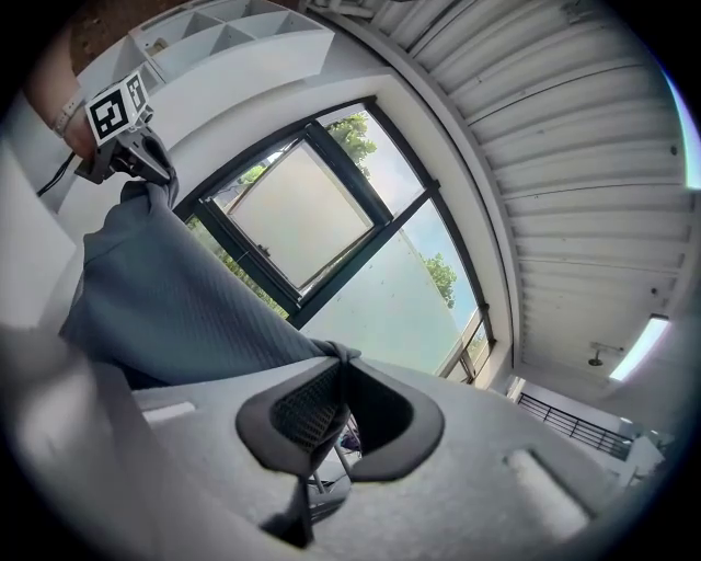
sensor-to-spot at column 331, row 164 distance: 95.7 centimeters.
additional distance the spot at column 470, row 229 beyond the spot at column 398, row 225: 21.4 centimeters.
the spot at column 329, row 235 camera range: 110.3 centimeters.
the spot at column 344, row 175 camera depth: 97.1 centimeters.
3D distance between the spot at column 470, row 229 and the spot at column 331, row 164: 133.5 centimeters.
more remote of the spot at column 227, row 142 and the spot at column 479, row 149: The spot at column 479, row 149.
